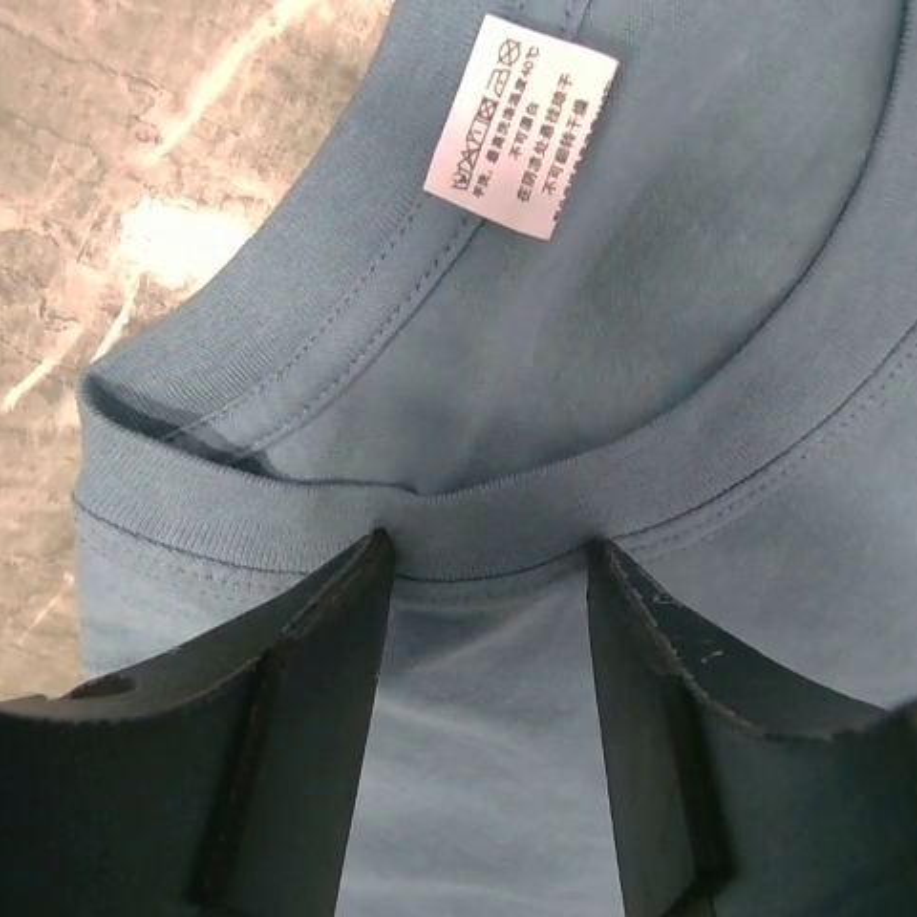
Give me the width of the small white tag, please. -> 2.1 cm
